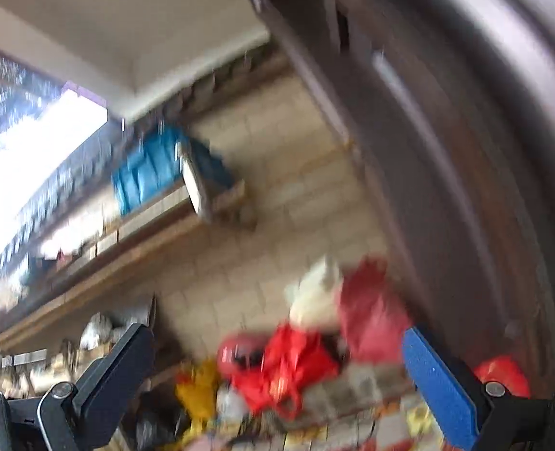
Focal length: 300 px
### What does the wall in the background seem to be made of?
It seems to be made of pale bricks or brick-like tiles.

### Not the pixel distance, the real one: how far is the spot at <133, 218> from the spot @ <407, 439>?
about 116.5cm

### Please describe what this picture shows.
A tilted, slightly blurry view past two open gripper jaws shows red, yellow and white bags against a pale brick-patterned wall, with a shelf holding a blue item and a large dark brown structure on the right.

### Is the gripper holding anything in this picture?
No, its two jaws are open with nothing gripped between them.

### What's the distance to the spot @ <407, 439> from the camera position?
about 56.4cm

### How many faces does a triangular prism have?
A triangular prism has five faces.

